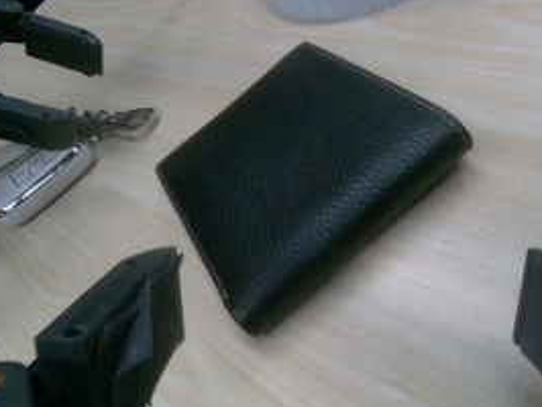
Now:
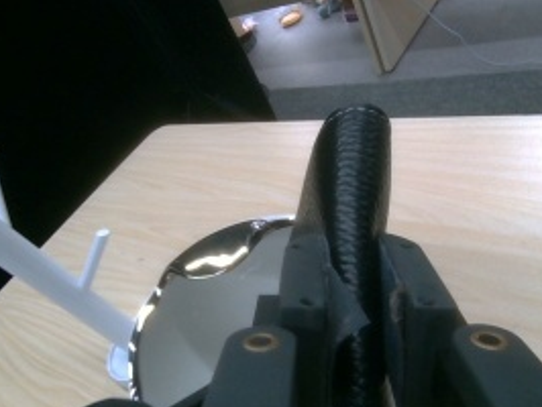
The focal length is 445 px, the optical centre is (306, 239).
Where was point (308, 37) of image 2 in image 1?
out of view
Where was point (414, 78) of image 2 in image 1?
out of view
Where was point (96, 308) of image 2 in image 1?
out of view
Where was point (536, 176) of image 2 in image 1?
out of view
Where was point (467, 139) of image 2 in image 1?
out of view
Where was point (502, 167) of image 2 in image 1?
out of view
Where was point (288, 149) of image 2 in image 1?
out of view
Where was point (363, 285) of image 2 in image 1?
moved
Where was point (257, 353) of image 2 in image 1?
on the gripper
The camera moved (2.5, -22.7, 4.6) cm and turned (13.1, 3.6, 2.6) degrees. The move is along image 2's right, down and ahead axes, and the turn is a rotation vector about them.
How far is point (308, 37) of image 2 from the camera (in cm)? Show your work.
In image 1: out of view, so can't triangulate
Depth ≈ 234.9 cm
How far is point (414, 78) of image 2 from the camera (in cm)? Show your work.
In image 1: out of view, so can't triangulate
Depth ≈ 168.9 cm
